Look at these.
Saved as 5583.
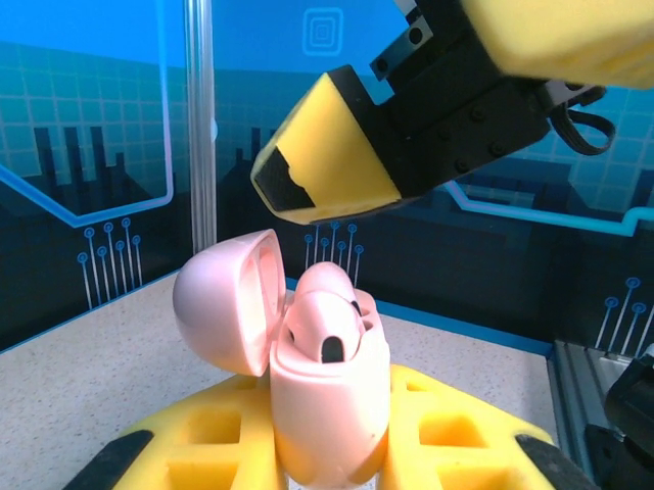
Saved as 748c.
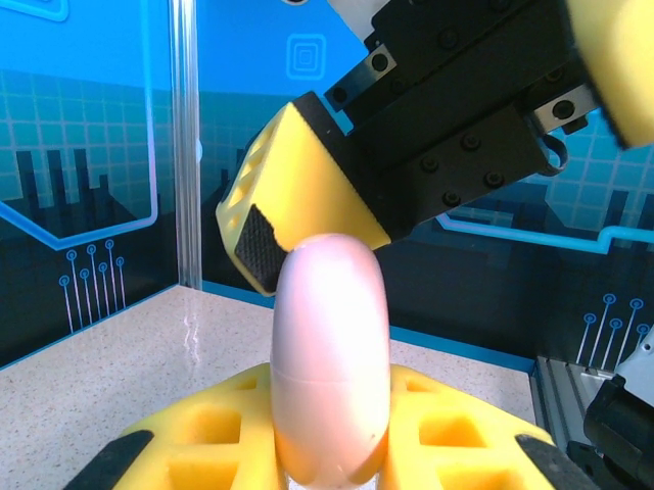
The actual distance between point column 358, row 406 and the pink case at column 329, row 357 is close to 0.8 centimetres.
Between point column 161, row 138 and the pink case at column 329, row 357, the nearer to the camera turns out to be the pink case at column 329, row 357.
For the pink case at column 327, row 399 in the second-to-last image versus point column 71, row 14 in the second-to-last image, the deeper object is point column 71, row 14 in the second-to-last image.
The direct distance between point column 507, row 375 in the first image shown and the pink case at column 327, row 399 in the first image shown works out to 60.0 centimetres.
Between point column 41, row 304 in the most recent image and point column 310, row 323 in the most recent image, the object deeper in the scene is point column 41, row 304 in the most recent image.
